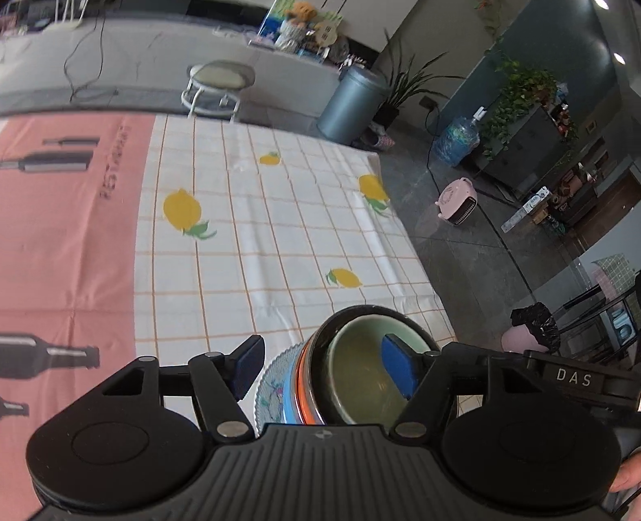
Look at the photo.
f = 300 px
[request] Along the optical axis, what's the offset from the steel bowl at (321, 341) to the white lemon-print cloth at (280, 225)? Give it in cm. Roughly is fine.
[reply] 19 centimeters.
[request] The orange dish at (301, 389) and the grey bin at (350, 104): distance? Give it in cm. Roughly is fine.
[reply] Close to 142 centimeters.
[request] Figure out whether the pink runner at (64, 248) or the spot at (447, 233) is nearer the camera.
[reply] The pink runner at (64, 248) is the nearer one.
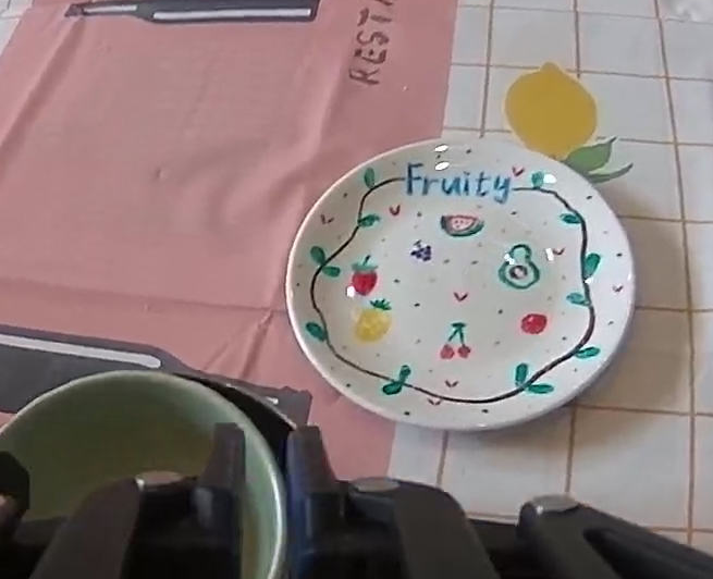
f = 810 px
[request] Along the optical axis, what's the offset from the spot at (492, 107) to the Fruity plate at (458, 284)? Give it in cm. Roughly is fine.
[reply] -6 centimeters.
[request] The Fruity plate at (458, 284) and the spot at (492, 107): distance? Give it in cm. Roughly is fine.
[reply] Close to 11 centimeters.
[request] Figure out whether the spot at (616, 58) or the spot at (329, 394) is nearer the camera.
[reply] The spot at (329, 394) is the nearer one.
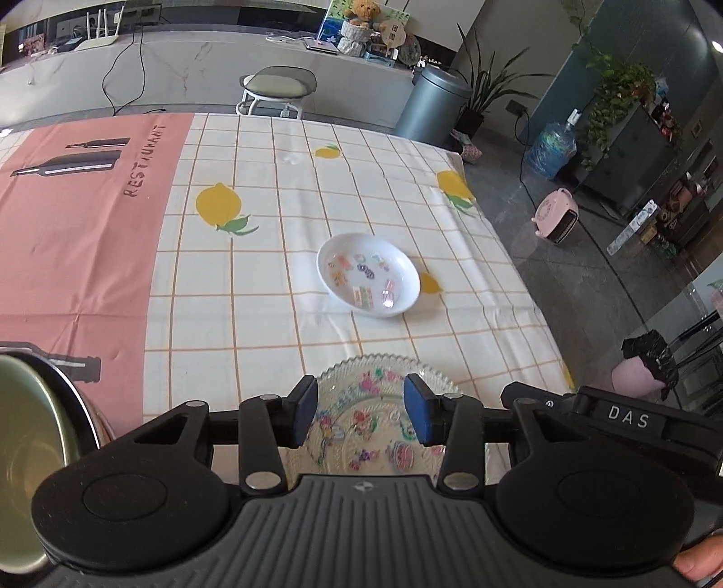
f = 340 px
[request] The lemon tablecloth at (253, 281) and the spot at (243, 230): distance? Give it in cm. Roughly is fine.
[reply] Close to 6 centimeters.
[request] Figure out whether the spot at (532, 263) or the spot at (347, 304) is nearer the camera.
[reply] The spot at (347, 304) is the nearer one.
